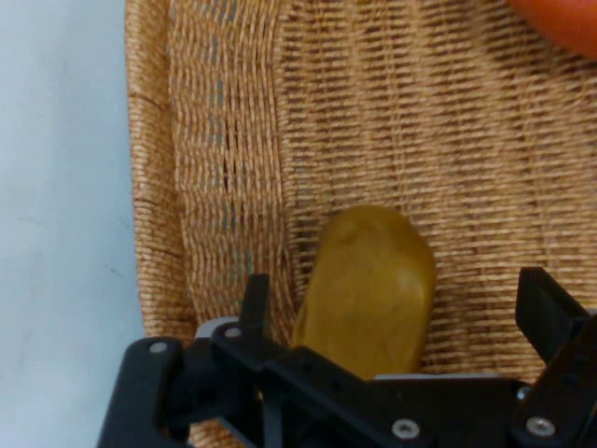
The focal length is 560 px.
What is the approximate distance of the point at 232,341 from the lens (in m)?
0.13

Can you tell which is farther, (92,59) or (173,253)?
(92,59)

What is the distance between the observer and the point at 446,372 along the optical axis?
0.819 ft

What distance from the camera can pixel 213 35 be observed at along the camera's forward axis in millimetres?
286

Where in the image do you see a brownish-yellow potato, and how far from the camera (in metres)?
(368,290), 0.215 metres

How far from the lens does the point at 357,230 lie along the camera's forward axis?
225 mm

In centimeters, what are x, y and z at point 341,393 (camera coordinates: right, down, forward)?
(0.8, 3.2, 10.5)

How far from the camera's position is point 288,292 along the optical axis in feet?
0.89

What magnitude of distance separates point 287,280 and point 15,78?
0.720 ft

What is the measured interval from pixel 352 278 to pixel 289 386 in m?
0.11

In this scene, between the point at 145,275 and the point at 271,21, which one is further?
the point at 271,21

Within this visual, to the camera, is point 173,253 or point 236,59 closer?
point 173,253

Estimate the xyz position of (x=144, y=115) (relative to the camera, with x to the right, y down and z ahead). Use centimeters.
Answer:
(-6.5, -4.5, 23.7)

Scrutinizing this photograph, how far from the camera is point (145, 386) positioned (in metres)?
0.11

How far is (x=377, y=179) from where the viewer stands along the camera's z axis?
273 millimetres

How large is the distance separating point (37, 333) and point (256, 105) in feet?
0.58

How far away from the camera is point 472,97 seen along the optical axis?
267 millimetres

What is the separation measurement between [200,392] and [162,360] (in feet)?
0.05
